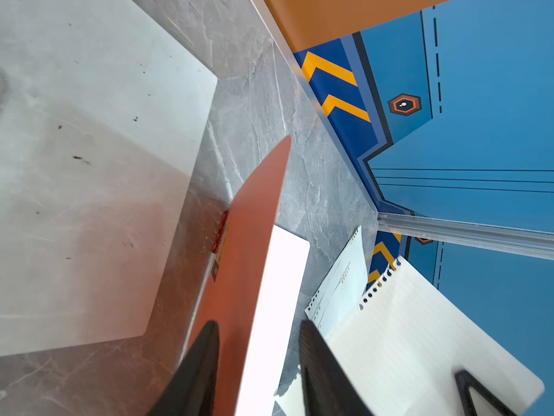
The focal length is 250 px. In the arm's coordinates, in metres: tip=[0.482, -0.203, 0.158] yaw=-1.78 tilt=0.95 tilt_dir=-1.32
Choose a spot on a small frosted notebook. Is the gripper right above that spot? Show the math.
Small frosted notebook: pixel (421, 339)
Spot straight below the gripper: (115, 256)
Gap right in the picture ≈ 0.294 m
Gap up in the picture ≈ -0.148 m
Picture right, in the arm's axes = (cos(yaw), sin(yaw)) = (cos(-1.78), sin(-1.78)) = (-0.208, -0.978)
Picture up, in the arm's axes = (-sin(yaw), cos(yaw)) = (0.978, -0.208)
Move = gap right × picture right + gap up × picture up = 0.294 × (-0.208, -0.978) + (-0.148) × (0.978, -0.208) = (-0.206, -0.257) m
New position = tip + move = (0.482, -0.203) + (-0.206, -0.257) = (0.276, -0.460) m
Distance to move = √((-0.206)² + (-0.257)²) = 0.329 m
Lined up (within 0.02 m)? 0.329 ≥ 0.02, so no
